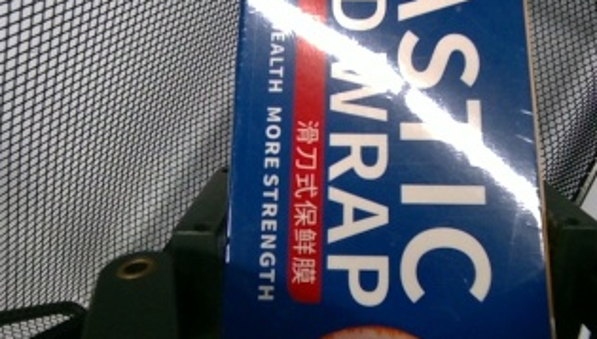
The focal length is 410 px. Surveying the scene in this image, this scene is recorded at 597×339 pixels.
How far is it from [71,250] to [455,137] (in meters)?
0.243

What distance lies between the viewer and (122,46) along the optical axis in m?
0.265

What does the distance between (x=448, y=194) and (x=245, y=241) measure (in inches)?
1.19

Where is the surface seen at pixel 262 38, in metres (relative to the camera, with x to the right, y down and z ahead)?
(-0.005, -0.020, 0.064)

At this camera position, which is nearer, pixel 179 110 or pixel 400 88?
pixel 400 88

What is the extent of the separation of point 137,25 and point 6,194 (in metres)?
0.128

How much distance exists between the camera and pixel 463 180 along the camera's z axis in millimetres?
59

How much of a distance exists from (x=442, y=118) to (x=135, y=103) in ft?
0.757

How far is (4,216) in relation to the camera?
256 millimetres

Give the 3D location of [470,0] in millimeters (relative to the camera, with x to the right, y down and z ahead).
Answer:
(27, -26, 62)

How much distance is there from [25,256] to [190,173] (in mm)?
106

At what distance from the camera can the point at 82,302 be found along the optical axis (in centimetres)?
23.6

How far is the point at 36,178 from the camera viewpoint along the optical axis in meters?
0.258

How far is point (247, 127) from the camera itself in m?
0.063

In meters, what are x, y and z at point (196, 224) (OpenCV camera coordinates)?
(-0.017, 0.009, 0.071)

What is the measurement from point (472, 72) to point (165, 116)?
21.6 centimetres

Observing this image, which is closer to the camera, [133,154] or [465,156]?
[465,156]

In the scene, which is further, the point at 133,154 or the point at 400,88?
the point at 133,154

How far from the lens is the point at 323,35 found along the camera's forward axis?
63mm

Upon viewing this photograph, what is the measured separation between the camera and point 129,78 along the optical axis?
0.259 m

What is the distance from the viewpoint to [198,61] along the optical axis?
0.826 feet
